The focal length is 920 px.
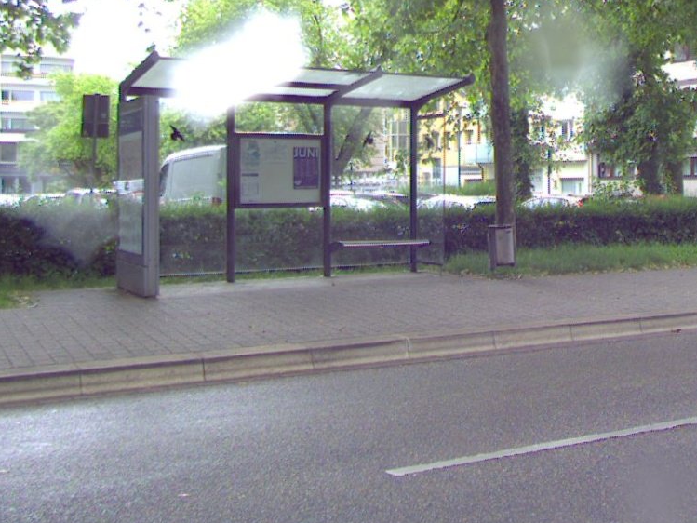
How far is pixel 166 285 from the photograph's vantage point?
1173 centimetres

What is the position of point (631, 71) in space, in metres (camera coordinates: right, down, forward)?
(8.43, -5.42, 26.36)

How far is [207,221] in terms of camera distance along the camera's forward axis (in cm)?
1480

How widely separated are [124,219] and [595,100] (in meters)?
16.2

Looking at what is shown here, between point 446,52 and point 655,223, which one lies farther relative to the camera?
point 655,223

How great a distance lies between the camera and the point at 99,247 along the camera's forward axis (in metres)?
14.1

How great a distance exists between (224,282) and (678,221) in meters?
11.5

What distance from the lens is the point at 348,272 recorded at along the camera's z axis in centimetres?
1339

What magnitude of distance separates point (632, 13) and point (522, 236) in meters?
4.87

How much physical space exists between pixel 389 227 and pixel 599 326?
693 cm

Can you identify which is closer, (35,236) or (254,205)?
(35,236)

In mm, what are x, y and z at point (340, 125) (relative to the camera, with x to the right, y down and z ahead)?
(-409, -6834, 47236)

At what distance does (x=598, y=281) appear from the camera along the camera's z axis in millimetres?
12350

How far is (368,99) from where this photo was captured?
1389 cm

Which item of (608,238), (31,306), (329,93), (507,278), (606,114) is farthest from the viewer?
(606,114)

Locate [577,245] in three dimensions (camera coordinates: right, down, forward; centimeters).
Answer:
(384, -26, 1519)

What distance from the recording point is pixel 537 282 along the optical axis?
11.9 m

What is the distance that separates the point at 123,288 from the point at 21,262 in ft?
9.89

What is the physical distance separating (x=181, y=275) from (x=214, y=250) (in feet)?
6.22

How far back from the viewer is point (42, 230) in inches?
531

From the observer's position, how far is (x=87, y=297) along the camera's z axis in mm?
10684

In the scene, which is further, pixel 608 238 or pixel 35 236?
pixel 608 238

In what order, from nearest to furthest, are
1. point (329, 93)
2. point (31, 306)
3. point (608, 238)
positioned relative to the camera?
point (31, 306) → point (329, 93) → point (608, 238)
